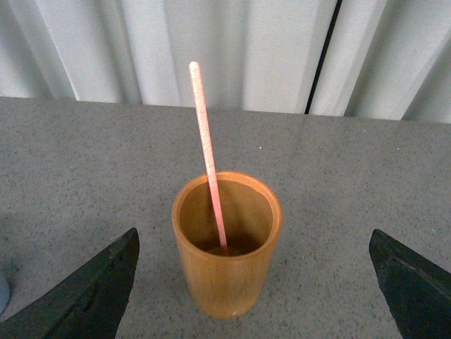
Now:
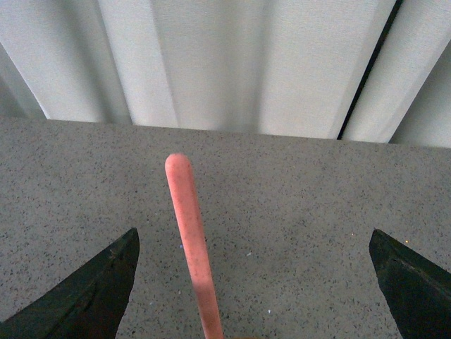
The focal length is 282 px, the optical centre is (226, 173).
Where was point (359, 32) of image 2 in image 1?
[308, 29]
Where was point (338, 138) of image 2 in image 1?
[305, 113]
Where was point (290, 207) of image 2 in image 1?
[265, 157]
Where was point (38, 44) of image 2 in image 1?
[78, 39]
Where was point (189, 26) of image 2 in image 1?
[190, 26]
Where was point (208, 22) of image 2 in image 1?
[203, 23]
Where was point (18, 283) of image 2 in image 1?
[71, 202]
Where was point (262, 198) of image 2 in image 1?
[244, 151]
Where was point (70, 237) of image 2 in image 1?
[104, 176]
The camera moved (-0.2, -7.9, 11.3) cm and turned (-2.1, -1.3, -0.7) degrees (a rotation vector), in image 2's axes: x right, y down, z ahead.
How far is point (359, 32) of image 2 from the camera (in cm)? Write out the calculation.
In image 1: (308, 29)
Lens distortion: small
Without the rotation = (308, 29) rotated by (2.1, 1.3, 0.7) degrees = (319, 16)
Disparity in x = 319 − 359 = -40 px
Pixels from centre = 319 − 226 = 93 px
Depth = (focal length × move right − pixels from centre × move ahead) ÷ disparity = (282 × (-0.2) − 93 × 11.3) ÷ (-40) = (-56.4 − 1050.9) ÷ (-40) = -1107.3 ÷ (-40) = 27.7 cm
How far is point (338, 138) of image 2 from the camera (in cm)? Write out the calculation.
In image 1: (305, 113)
Lens distortion: small
Without the rotation = (305, 113) rotated by (2.1, 1.3, 0.7) degrees = (313, 103)
Disparity in y = 103 − 138 = -35 px
Pixels from centre = 103 − 173 = -70 px
Depth = (focal length × move down − pixels from centre × move ahead) ÷ disparity = (282 × (-7.9) − (-70) × 11.3) ÷ (-35) = (-2227.8 − (-791)) ÷ (-35) = -1436.8 ÷ (-35) = 41.1 cm
